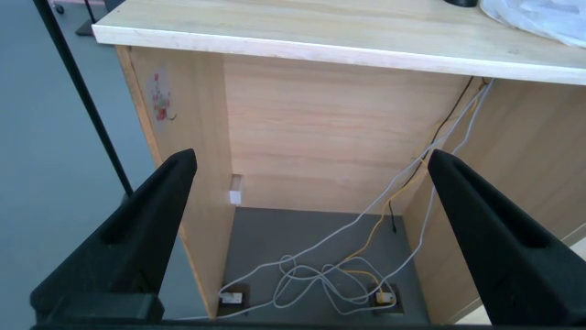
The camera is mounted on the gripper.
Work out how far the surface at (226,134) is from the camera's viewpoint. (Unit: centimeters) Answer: 100
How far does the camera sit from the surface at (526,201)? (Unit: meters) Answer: 0.75
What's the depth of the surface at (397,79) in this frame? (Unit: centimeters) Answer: 92
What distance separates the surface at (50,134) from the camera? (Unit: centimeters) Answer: 149
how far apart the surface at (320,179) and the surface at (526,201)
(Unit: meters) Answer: 0.66
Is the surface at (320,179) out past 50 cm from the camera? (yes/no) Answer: Yes.
